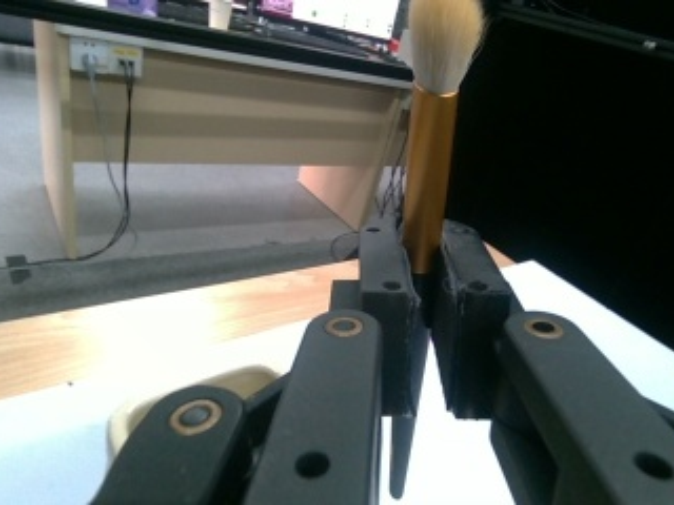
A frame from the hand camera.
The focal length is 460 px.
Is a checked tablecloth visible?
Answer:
no
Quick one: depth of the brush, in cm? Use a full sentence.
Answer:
The brush sits 9 centimetres from the camera.
